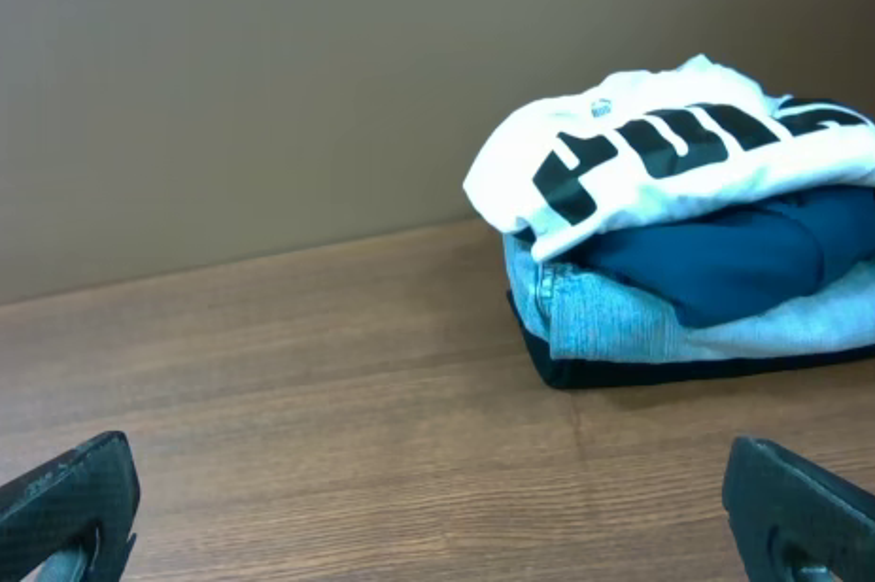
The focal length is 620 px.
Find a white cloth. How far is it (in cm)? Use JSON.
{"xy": [590, 167], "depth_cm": 34.9}
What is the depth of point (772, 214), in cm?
33.2
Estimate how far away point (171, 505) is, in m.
0.351
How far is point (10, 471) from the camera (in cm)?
40.5
